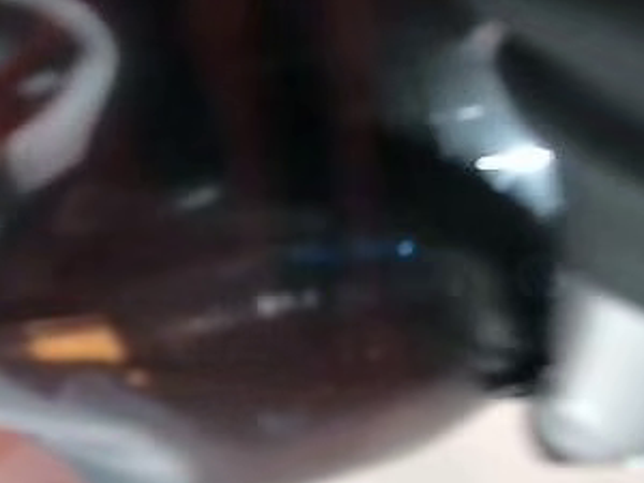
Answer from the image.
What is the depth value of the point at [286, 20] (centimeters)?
~8.3cm.
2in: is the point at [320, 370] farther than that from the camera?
Yes.
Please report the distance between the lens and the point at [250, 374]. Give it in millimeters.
~85mm.
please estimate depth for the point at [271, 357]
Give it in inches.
~3.3in.
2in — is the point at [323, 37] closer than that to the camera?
No.
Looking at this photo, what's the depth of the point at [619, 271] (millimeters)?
~72mm.
